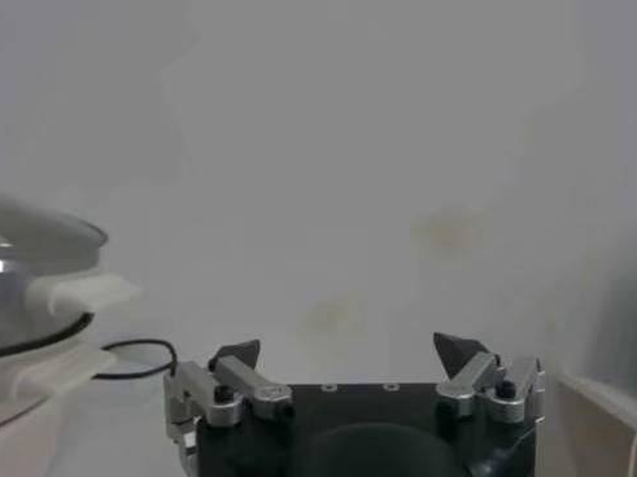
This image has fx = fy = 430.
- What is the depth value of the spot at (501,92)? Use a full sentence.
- By my estimate, the spot at (501,92) is 678 mm from the camera.
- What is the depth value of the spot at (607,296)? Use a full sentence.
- Looking through the camera, the spot at (607,296) is about 700 mm away.
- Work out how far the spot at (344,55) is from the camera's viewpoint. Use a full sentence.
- The distance from the camera to the spot at (344,55) is 670 mm.
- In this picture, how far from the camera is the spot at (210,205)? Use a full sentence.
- From the viewpoint of this photo, the spot at (210,205) is 677 mm away.
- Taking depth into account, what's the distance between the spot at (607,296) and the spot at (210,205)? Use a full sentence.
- The distance separating the spot at (607,296) and the spot at (210,205) is roughly 674 mm.
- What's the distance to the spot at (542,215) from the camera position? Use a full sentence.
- The depth of the spot at (542,215) is 687 mm.
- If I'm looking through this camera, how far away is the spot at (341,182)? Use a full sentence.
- The scene depth at the spot at (341,182) is 674 mm.
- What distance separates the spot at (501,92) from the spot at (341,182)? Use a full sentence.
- A string stretched from the spot at (501,92) to the spot at (341,182) would measure 295 mm.
